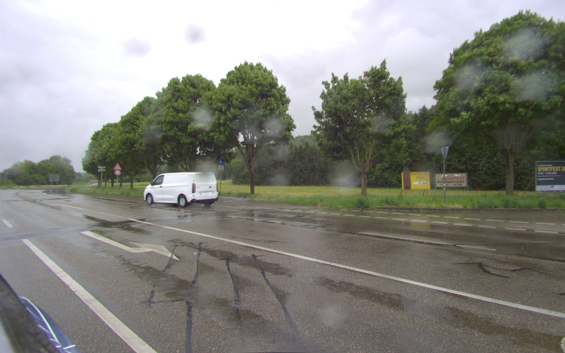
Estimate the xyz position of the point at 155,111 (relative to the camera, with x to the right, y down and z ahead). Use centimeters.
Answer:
(-1248, -628, 2987)

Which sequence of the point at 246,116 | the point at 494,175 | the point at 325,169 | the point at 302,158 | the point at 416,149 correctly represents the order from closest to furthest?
the point at 246,116 → the point at 494,175 → the point at 416,149 → the point at 325,169 → the point at 302,158

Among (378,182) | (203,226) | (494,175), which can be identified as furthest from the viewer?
(378,182)

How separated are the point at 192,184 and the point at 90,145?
174 ft

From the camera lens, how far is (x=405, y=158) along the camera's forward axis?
146 feet

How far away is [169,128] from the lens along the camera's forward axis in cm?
2719

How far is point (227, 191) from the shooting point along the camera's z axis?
16.5 meters

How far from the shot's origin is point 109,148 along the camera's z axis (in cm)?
4236

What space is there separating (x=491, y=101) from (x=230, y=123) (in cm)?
1669

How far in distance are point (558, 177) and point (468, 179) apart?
242 inches

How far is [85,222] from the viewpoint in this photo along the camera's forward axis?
403 inches

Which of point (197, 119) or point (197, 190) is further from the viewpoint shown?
point (197, 119)

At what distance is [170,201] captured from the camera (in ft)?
54.4

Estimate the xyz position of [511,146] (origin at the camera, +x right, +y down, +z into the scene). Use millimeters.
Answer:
(15429, -1885, 19388)

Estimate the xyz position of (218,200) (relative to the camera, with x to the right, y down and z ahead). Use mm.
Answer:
(-3197, 1280, 15720)

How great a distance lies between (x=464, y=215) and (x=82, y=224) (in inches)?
637

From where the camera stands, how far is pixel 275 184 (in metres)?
63.5

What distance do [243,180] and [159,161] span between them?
36.8 m

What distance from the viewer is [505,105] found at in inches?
640

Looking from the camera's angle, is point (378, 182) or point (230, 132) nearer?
point (230, 132)

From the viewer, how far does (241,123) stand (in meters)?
23.6

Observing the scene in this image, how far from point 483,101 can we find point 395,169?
2930 centimetres

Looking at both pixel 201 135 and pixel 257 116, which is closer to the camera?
pixel 257 116
